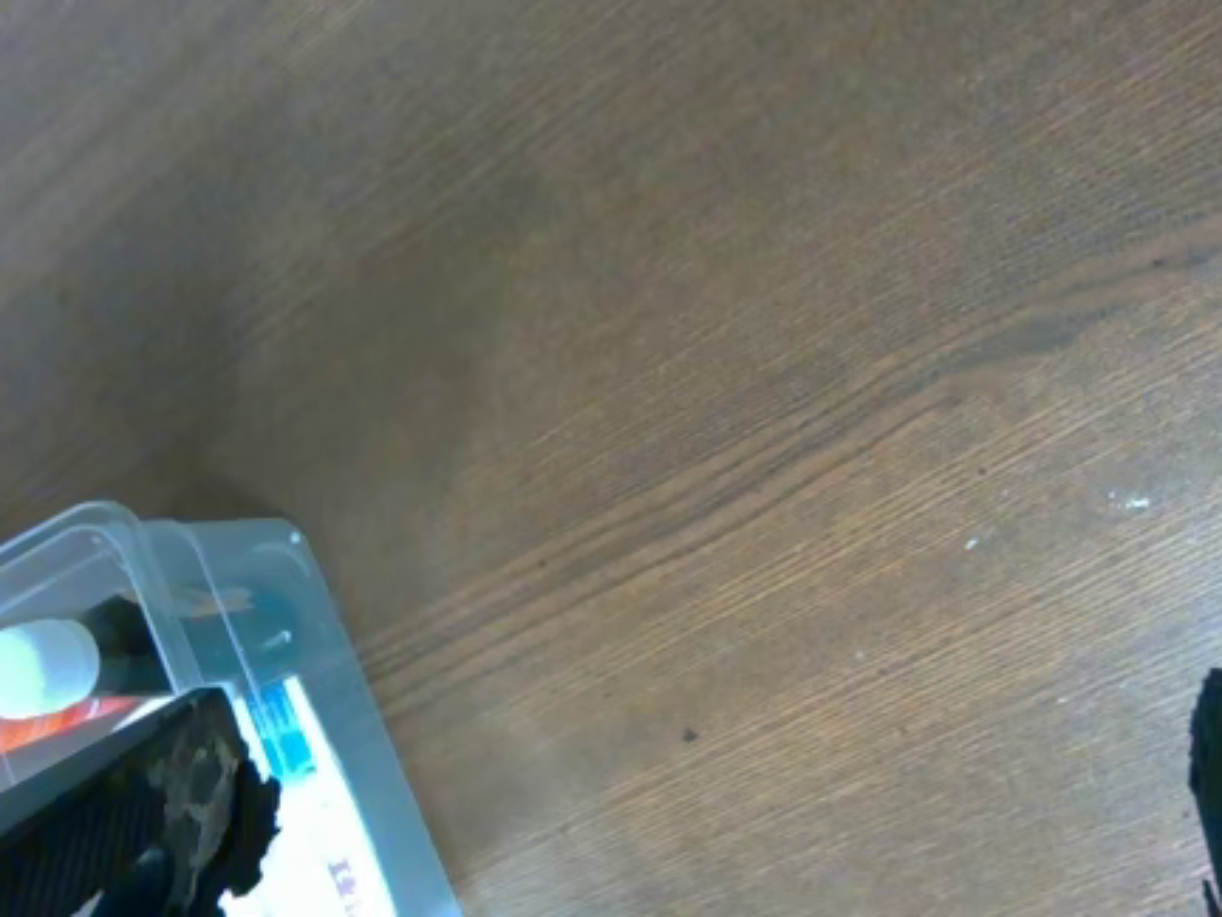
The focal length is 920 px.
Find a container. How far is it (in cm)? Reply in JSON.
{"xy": [222, 578], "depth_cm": 33.7}
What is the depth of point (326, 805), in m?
0.337
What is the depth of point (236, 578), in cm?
34.4
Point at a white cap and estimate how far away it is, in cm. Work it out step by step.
Pixel: (41, 658)
Edges: (26, 623), (48, 711)
Apparent size = √((48 − 26)² + (711 − 623)²) = 91 px
Physical size ≈ 2.9 cm
Distance = focal length × physical size / apparent size = 920 × 2.9 / 91 = 29.3 cm
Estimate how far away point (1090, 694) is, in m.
0.313
